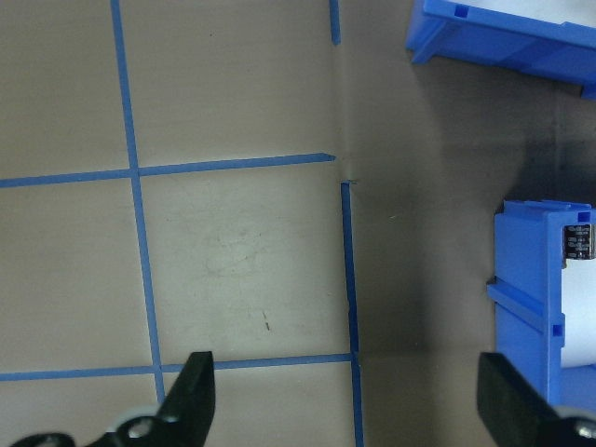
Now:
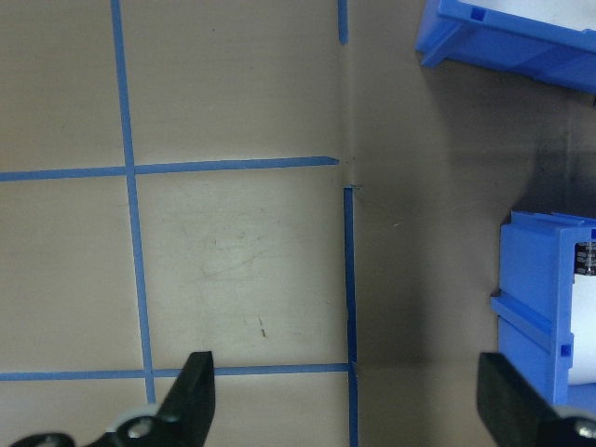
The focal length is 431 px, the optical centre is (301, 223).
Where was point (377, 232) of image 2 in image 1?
[375, 225]
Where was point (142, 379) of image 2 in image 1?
[152, 375]
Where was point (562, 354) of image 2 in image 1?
[555, 334]
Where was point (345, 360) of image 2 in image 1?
[348, 351]
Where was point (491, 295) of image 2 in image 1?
[487, 283]
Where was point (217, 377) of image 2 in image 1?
[221, 373]
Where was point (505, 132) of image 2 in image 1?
[495, 124]
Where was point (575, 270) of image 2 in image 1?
[566, 254]
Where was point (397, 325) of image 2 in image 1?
[397, 315]
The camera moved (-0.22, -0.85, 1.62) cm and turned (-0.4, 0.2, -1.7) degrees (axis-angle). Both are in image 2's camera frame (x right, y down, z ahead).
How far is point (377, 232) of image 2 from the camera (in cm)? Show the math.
Match in image 1: (375, 225)
Lens distortion: small
Corrected for the turn = (375, 225) rotated by (0.4, -0.2, 1.7) degrees = (373, 224)
Shift in y = 224 - 232 = -8 px, too small to triangulate
Estimated depth ≈ 47.7 cm
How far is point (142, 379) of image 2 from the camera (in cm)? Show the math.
Match in image 1: (152, 375)
Lens distortion: small
Corrected for the turn = (152, 375) rotated by (0.4, -0.2, 1.7) degrees = (146, 367)
Shift in y = 367 - 379 = -12 px
Pixels from centre = 367 - 223 = 144 px
Depth = (focal length × move down - pixels from centre × move ahead) / shift = (431 × (-0.85) - 144 × 1.62) / (-12) = (-366.35 - 233.28) / (-12) = -599.63 / (-12) = 50.0 cm
